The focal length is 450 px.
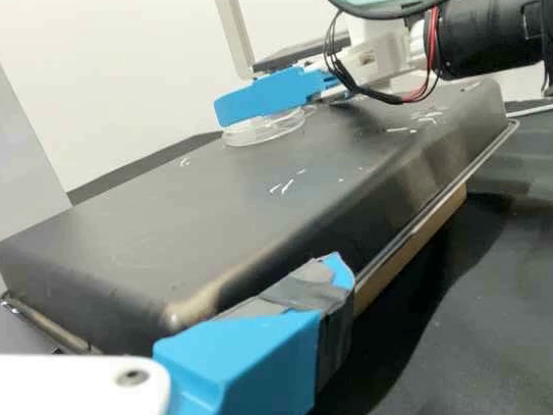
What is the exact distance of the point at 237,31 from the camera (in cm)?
63.9

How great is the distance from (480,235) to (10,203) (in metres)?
0.38

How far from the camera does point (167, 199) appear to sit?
1.058ft

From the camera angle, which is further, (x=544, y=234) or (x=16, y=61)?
(x=16, y=61)

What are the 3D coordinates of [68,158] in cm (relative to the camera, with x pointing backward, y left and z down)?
(-109.0, 49.6, -11.6)

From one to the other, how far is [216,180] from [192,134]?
98.2 cm

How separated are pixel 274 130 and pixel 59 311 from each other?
0.24m

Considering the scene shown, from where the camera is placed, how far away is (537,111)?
23.90 inches

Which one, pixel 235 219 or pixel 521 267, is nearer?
pixel 235 219

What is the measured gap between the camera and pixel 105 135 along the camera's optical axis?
1.15m

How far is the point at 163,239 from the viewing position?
0.25 metres

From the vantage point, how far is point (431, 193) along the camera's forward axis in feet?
0.97

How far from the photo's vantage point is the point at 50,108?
1048 mm

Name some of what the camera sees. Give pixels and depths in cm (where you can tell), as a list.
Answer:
- dish [263, 128]
- case [230, 215]: 25.6 cm

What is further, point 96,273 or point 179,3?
point 179,3

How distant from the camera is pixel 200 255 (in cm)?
21.6

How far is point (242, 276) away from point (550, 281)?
0.22 metres

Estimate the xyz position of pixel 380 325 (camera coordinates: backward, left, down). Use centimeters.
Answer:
(-30.7, -7.0, 8.0)
